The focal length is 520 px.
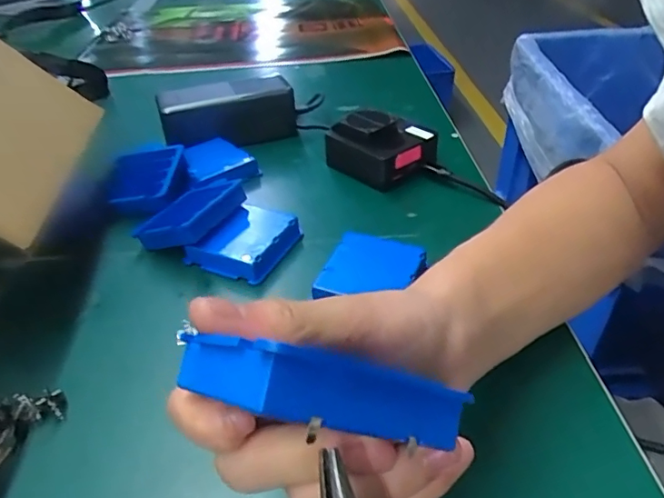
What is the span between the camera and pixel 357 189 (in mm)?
460

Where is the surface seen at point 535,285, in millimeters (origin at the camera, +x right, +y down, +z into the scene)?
(104, 19, 267)

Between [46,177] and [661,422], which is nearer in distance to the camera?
[661,422]

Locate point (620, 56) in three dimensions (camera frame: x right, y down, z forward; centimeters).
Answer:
(41.7, -27.7, 75.4)

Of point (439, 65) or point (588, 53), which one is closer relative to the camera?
point (588, 53)

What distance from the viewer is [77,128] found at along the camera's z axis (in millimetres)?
432

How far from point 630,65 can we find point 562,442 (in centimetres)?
70.2

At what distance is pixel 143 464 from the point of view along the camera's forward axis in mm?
265

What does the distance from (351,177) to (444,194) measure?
84 mm

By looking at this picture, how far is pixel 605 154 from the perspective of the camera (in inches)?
13.89

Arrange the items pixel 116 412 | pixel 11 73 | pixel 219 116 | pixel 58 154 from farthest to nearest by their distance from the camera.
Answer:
pixel 219 116 > pixel 58 154 > pixel 11 73 > pixel 116 412

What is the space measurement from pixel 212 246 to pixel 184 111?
0.573 feet

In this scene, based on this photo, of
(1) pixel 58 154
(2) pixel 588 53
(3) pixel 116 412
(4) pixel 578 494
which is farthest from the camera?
(2) pixel 588 53

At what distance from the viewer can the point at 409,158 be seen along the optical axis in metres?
0.446

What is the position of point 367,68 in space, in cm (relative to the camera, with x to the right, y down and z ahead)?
(4.8, -24.3, 70.5)

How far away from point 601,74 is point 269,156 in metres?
0.548

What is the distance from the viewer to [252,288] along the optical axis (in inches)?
14.17

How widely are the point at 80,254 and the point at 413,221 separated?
0.259m

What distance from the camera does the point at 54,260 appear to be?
390mm

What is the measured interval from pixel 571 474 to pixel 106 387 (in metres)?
0.249

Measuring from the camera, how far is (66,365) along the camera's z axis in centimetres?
30.8

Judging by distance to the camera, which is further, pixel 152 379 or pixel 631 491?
pixel 152 379

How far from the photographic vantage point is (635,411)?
0.404 metres
